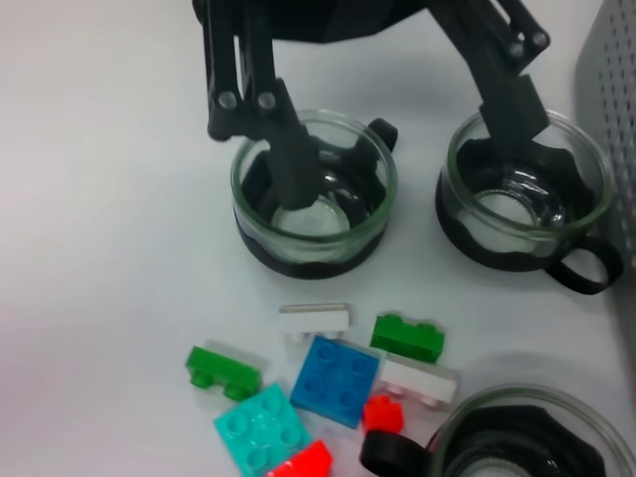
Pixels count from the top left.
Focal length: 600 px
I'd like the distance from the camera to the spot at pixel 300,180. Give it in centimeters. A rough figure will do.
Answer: about 19 cm
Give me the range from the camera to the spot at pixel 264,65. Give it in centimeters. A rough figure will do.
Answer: about 18 cm
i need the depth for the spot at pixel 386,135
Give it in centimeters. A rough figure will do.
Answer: about 31 cm
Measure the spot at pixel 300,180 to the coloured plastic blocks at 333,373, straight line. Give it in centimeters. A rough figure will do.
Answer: about 11 cm
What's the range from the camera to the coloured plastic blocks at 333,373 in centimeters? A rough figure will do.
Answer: about 26 cm
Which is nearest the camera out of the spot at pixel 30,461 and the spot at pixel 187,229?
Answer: the spot at pixel 30,461
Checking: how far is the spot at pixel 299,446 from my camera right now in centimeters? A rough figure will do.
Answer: about 24 cm
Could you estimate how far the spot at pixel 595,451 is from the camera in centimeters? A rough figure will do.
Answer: about 23 cm
